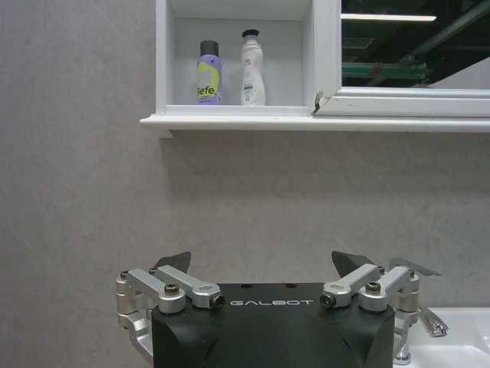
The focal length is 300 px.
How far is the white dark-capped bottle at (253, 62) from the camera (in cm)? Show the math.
Actual size ~ 13.9 cm
Opposite edges: (253, 29), (253, 105)
Size in pixels = 105 - 29 = 76 px
Depth = focal length * actual size / size in pixels = 300 * 13.9 / 76 = 54.9 cm
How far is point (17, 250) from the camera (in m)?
0.613
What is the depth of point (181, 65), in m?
0.620
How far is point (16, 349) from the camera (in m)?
0.615
